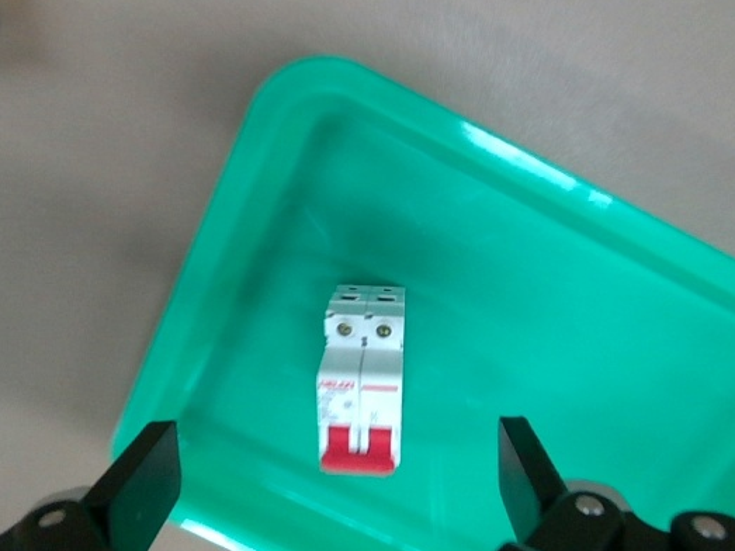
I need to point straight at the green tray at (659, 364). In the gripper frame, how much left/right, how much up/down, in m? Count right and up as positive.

(0.162, -0.025)

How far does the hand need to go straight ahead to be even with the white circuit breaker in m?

0.062

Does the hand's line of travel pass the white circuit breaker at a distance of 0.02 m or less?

Yes.

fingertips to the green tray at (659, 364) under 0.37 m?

Yes.

